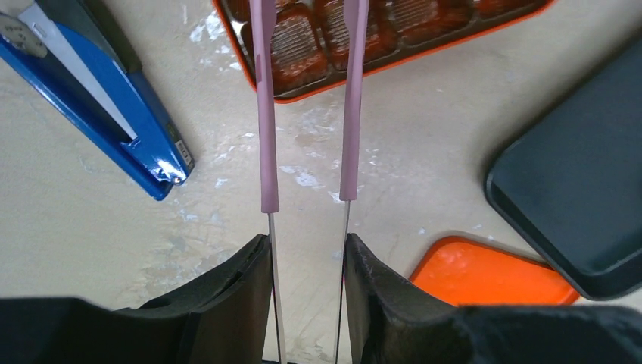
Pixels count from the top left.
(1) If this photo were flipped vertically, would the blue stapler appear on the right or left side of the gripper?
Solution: left
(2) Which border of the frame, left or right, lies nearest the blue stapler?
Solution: left
